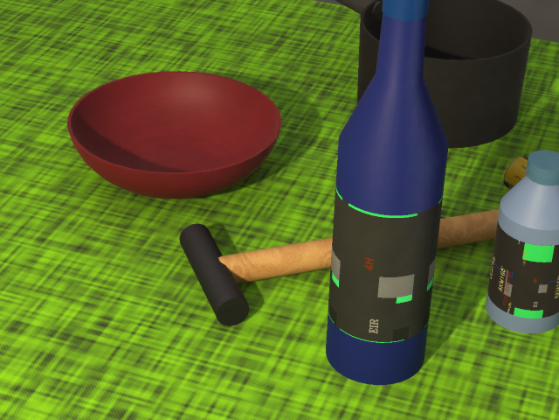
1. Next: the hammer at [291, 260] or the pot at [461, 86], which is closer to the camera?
the hammer
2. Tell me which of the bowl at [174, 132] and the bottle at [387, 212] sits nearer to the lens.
the bottle
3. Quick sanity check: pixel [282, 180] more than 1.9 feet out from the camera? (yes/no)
yes
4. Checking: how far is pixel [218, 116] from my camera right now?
4.2 feet
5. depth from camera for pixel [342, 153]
2.9 feet
